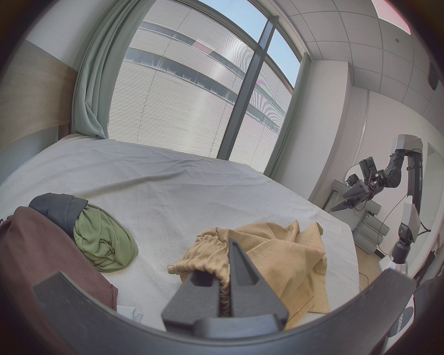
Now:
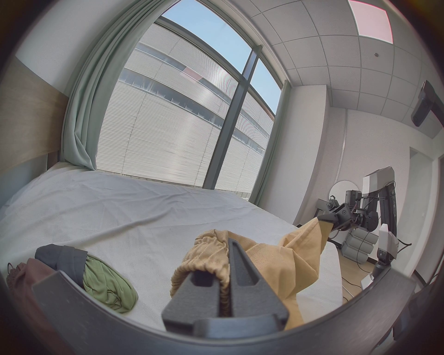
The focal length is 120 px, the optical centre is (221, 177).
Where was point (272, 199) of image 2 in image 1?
[287, 175]
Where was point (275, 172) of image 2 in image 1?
[291, 147]
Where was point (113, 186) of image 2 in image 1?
[125, 151]
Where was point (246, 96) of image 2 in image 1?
[263, 69]
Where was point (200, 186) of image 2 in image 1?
[214, 158]
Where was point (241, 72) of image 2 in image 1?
[257, 41]
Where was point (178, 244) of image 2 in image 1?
[190, 201]
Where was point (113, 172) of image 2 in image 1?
[126, 140]
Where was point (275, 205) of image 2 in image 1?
[290, 181]
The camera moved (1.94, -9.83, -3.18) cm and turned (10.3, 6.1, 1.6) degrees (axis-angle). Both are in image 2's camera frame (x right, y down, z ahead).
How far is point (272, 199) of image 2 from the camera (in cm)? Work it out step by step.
Same point in image 1: (287, 175)
Lens distortion: too large to triangulate
Depth by eye ≈ 203.4 cm
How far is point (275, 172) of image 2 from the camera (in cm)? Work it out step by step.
Same point in image 1: (291, 147)
Lens distortion: too large to triangulate
Depth by eye ≈ 208.4 cm
